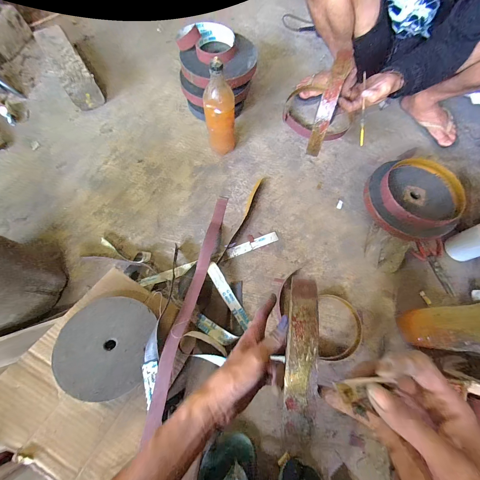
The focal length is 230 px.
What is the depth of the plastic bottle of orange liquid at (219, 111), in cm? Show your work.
Edges: (217, 56), (219, 154)
Real size ≈ 26.3 cm
Size in pixels = √((219 - 217)² + (154 - 56)²) = 98 px
Distance from the camera = focal length · real size / size in pixels = 230 · 26.3 / 98 = 61.7 cm
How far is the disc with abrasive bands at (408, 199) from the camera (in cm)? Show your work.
Edges: (364, 199), (466, 199)
Real size ≈ 26.2 cm
Size in pixels = 466 - 364 = 102 px
Distance from the camera = focal length · real size / size in pixels = 230 · 26.2 / 102 = 59.1 cm
